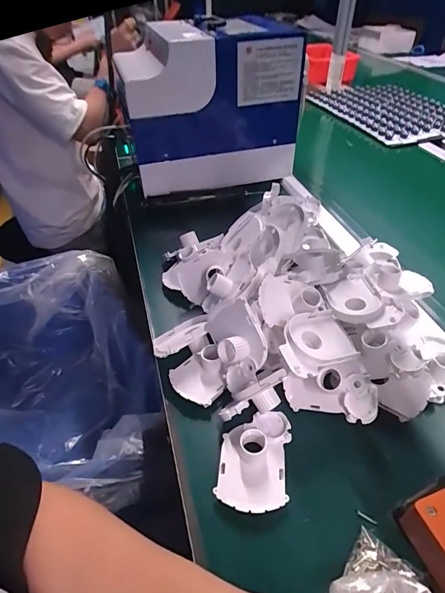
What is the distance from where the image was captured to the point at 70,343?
3.021 ft

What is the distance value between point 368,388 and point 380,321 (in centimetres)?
7.7

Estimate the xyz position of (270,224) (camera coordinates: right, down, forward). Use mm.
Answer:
(69, -104, 540)

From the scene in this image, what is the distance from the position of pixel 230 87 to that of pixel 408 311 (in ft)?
1.465

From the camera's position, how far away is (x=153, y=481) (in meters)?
0.550

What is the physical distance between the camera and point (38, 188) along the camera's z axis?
949mm

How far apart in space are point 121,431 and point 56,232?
679mm

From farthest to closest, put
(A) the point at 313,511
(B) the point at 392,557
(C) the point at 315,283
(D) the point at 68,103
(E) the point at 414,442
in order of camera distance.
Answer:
(D) the point at 68,103 → (C) the point at 315,283 → (E) the point at 414,442 → (A) the point at 313,511 → (B) the point at 392,557

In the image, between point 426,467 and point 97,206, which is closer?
point 426,467

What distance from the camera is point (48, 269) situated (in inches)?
32.40

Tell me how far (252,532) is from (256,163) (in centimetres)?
63.7

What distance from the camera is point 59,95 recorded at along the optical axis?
30.69 inches

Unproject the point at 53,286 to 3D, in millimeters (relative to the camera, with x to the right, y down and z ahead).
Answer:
(-353, -20, 782)

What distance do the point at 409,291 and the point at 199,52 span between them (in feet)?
1.637

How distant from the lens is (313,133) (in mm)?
1340

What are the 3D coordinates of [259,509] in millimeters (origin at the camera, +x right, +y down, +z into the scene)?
(35, 198, 347)

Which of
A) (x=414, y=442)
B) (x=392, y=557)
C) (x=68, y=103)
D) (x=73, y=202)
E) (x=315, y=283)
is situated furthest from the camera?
(x=73, y=202)

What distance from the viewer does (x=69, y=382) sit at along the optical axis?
35.02 inches

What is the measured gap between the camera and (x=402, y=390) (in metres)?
0.411

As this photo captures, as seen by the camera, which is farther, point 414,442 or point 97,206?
point 97,206

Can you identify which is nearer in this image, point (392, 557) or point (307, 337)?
point (392, 557)

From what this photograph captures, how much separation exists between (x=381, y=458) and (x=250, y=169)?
57.9cm

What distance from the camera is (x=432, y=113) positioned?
41.07 inches
